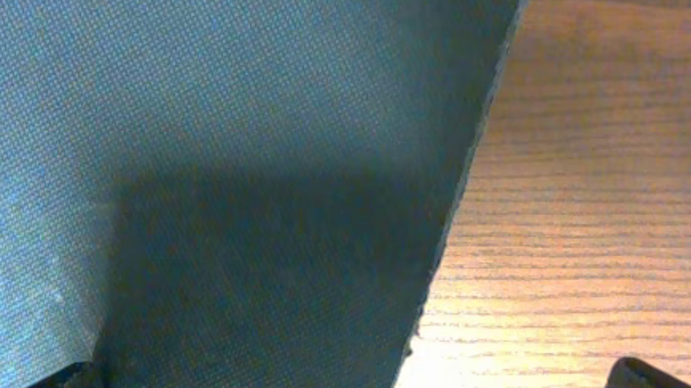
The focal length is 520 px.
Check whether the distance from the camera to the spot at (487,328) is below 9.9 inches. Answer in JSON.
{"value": true}
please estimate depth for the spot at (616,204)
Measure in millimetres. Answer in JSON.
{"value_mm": 176}
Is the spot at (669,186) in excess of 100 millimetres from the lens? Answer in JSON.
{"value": true}
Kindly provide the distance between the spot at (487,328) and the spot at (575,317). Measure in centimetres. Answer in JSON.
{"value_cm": 3.1}
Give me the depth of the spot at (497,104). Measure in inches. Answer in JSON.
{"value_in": 7.0}
